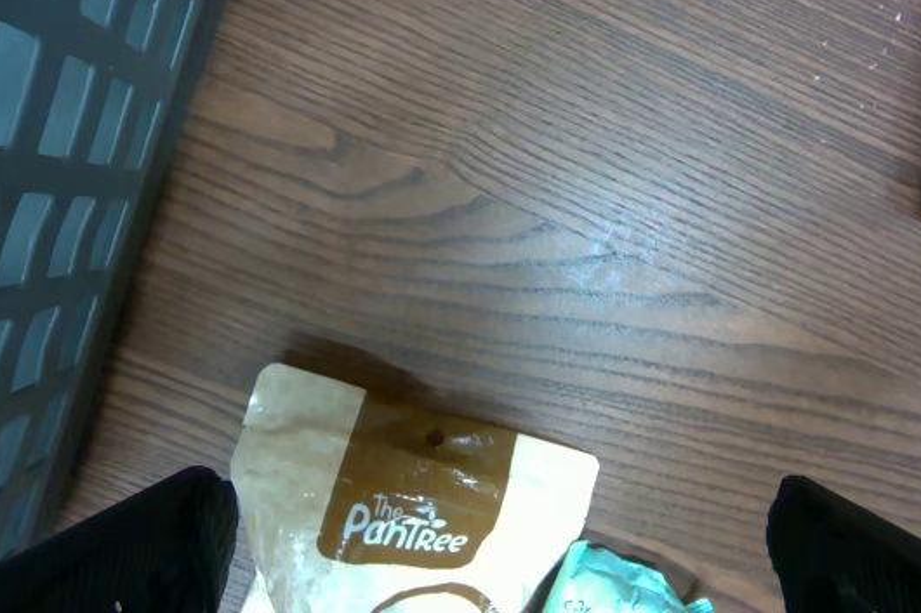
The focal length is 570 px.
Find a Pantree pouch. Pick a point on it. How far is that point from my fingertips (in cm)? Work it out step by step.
Where the fingertips would meet: at (490, 501), depth ≈ 9.5 cm
Pantree pouch: at (414, 506), depth ≈ 22.8 cm
Ahead = object depth - fingertip depth = 22.8 - 9.5 = 13.3 cm
Right of the fingertips ≈ -3.2 cm
Down from the fingertips ≈ 4.9 cm
Straight-line distance = √(ahead² + right² + down²) = √(13.3² + (-3.2)² + 4.9²) = 14.5 cm
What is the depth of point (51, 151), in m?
0.145
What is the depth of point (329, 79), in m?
0.240
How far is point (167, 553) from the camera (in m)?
0.081
